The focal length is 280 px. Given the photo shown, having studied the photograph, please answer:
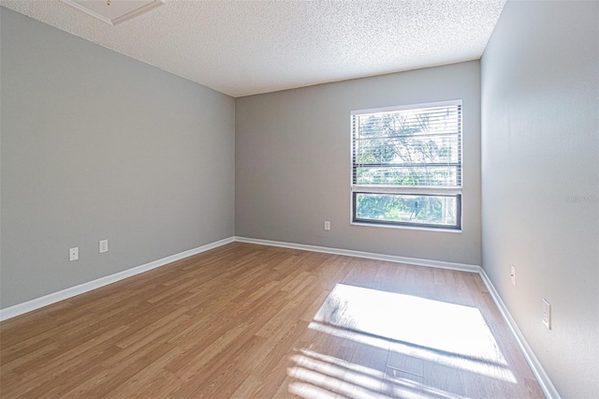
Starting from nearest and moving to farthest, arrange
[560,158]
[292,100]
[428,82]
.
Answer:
[560,158], [428,82], [292,100]

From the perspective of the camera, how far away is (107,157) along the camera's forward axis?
9.77ft

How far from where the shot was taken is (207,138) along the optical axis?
14.2 feet

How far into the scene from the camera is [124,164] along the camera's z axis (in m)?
3.15

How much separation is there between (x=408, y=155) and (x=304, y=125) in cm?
160

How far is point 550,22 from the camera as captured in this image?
1.42 metres

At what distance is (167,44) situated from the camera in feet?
9.52

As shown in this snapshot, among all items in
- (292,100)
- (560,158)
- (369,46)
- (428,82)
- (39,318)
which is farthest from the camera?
(292,100)

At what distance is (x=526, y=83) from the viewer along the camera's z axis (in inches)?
68.7

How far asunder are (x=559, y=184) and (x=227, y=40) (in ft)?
9.59

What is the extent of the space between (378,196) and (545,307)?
2498 mm

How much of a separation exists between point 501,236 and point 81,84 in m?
4.19

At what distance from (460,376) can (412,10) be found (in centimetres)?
270

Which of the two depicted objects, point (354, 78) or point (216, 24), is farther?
point (354, 78)

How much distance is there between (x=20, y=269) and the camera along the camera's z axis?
7.70 ft

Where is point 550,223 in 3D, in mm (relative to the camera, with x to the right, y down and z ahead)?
(1306, 124, 1437)

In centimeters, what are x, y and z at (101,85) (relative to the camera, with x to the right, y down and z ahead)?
(-208, -120, 291)

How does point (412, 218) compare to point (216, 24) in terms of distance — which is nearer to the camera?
point (216, 24)

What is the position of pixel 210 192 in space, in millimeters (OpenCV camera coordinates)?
(-1429, -112, 4422)

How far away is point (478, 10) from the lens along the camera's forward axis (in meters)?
2.32

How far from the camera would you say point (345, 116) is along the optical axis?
157 inches

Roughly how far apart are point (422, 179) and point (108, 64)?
389 cm

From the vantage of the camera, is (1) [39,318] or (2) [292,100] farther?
(2) [292,100]
